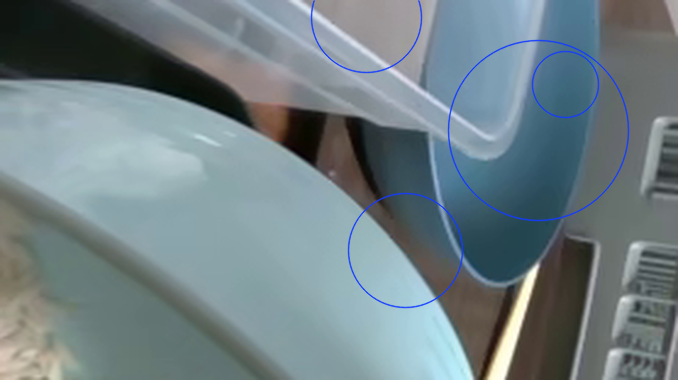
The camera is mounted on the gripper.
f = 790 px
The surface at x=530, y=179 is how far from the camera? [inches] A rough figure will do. Looks like 17 inches.
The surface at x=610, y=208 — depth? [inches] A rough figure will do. Roughly 22 inches.
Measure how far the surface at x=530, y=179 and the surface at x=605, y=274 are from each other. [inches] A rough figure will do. Just about 6 inches.
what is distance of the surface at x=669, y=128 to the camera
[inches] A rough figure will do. The camera is 22 inches from the surface at x=669, y=128.
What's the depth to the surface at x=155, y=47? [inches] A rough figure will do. I'd say 8 inches.
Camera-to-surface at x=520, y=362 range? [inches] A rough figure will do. Looks like 20 inches.
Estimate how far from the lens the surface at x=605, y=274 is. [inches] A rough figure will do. I'd say 22 inches.
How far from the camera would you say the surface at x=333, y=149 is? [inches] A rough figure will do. The depth is 13 inches.
